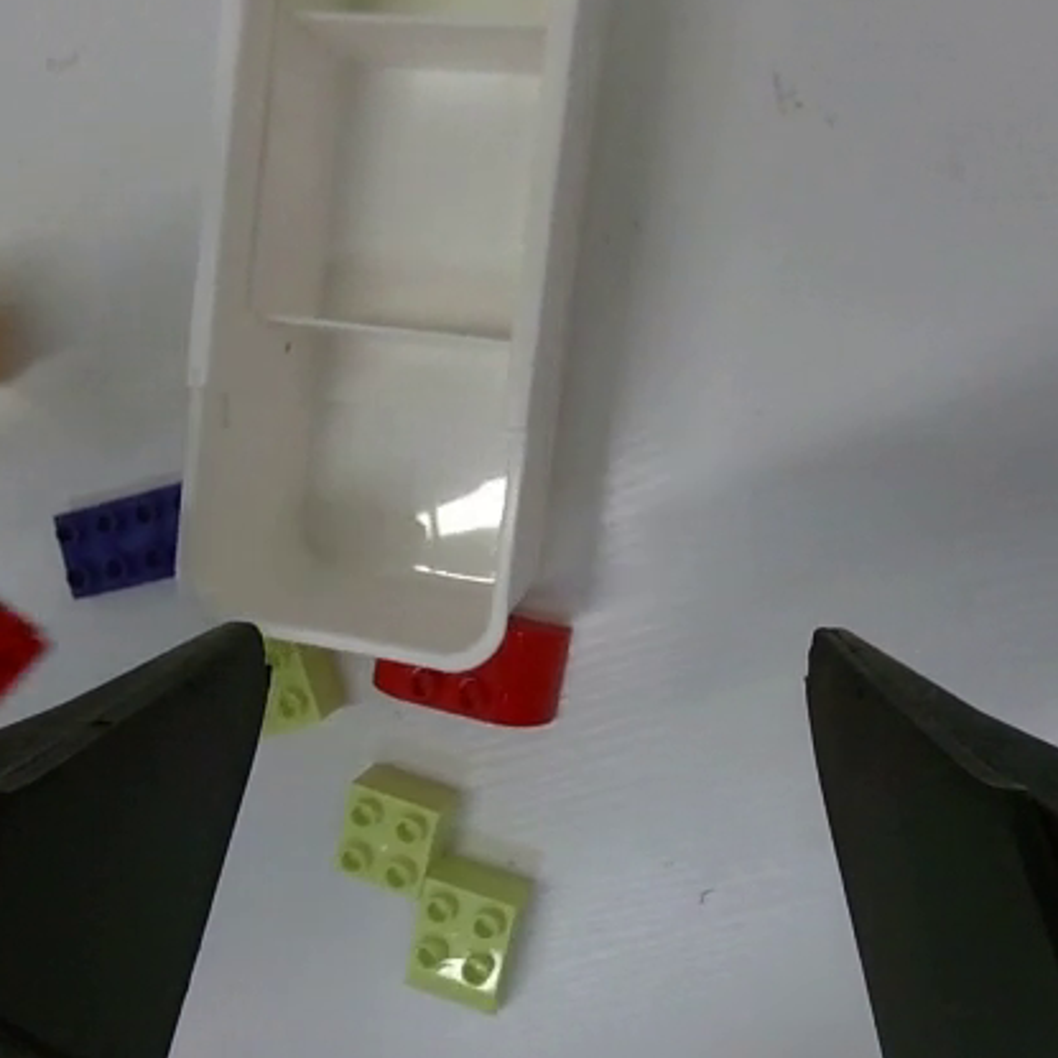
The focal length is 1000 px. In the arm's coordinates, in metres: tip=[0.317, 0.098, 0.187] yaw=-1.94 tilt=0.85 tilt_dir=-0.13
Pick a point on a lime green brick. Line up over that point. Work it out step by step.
Lime green brick: pixel (307, 689)
Spot straight below the gripper: (696, 555)
Offset right in the image ≈ -0.123 m
Offset up in the image ≈ -0.045 m
Image right, in the arm's axes = (cos(yaw), sin(yaw)) = (cos(-1.94), sin(-1.94)) = (-0.361, -0.933)
Image up, in the arm's axes = (-sin(yaw), cos(yaw)) = (0.933, -0.361)
Move = offset right · image right + offset up · image up = -0.123 · (-0.361, -0.933) + (-0.045) · (0.933, -0.361) = (0.002, 0.131) m
Goal = tip + move = (0.317, 0.098) + (0.002, 0.131) = (0.319, 0.229) m
Length of the move = √(0.002² + 0.131²) = 0.131 m
Lined up before moving (within 0.02 m)? 0.131 ≥ 0.02, so no
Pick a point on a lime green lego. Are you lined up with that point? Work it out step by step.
Lime green lego: pixel (398, 817)
Spot straight below the gripper: (696, 555)
Offset right in the image ≈ -0.091 m
Offset up in the image ≈ -0.084 m
Image right, in the arm's axes = (cos(yaw), sin(yaw)) = (cos(-1.94), sin(-1.94)) = (-0.361, -0.933)
Image up, in the arm's axes = (-sin(yaw), cos(yaw)) = (0.933, -0.361)
Move = offset right · image right + offset up · image up = -0.091 · (-0.361, -0.933) + (-0.084) · (0.933, -0.361) = (-0.046, 0.115) m
Goal = tip + move = (0.317, 0.098) + (-0.046, 0.115) = (0.271, 0.213) m
Length of the move = √((-0.046)² + 0.115²) = 0.124 m
Lined up (within 0.02 m)? 0.124 ≥ 0.02, so no
